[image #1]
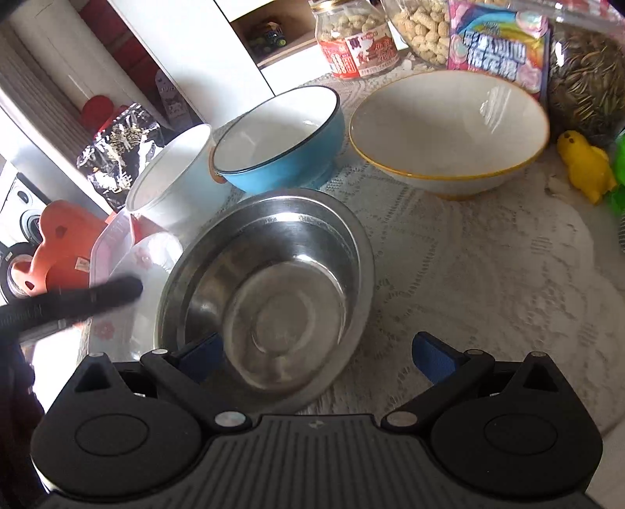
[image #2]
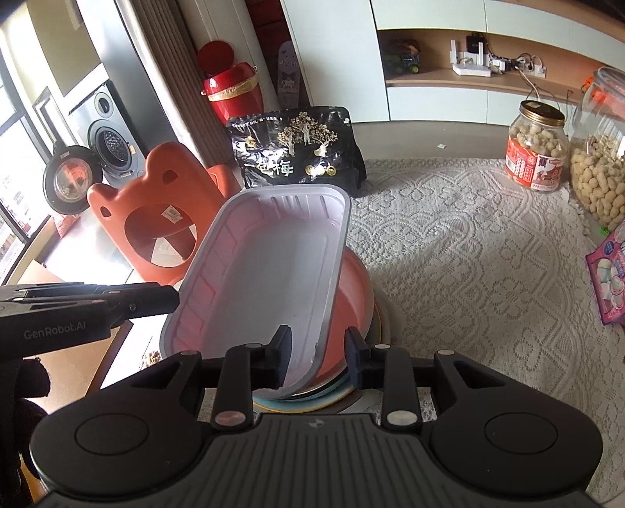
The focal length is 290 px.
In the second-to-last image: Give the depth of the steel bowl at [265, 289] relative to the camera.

The steel bowl at [265, 289] lies at roughly 24.8 centimetres from the camera.

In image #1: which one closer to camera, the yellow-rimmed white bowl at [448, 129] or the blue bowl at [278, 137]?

In the depth comparison of the yellow-rimmed white bowl at [448, 129] and the blue bowl at [278, 137], the closer one is the yellow-rimmed white bowl.

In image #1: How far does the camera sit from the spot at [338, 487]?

The spot at [338, 487] is at a depth of 3.8 centimetres.

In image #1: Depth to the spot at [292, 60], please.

The spot at [292, 60] has a depth from the camera of 130.2 centimetres.

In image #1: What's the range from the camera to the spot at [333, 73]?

In camera coordinates, the spot at [333, 73] has a depth of 41.5 centimetres.

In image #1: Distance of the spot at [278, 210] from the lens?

The image puts the spot at [278, 210] at a depth of 22.0 centimetres.

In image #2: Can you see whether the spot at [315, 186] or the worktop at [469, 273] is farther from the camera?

Of the spot at [315, 186] and the worktop at [469, 273], the one farther from the camera is the worktop at [469, 273].

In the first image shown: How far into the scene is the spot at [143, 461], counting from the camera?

Seen from the camera, the spot at [143, 461] lies at a depth of 3.7 centimetres.

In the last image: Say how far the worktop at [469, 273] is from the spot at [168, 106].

The Euclidean distance from the worktop at [469, 273] to the spot at [168, 106] measures 150.0 centimetres.

